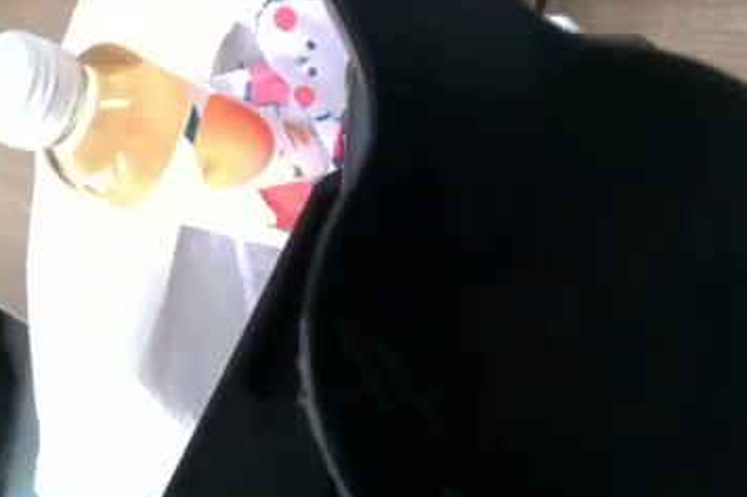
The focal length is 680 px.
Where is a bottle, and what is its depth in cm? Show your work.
Position in the image: (97, 110)
Edge pixels: (118, 204), (169, 73)
Span in the image = sqrt((169 - 118)^2 + (204 - 73)^2) = 141 px
Actual span ≈ 5.5 cm
Distance from the camera = focal length * actual span / span in the image = 680 * 5.5 / 141 = 26.5 cm
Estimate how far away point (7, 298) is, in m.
0.536
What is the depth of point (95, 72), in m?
0.251
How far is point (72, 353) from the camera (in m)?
0.404
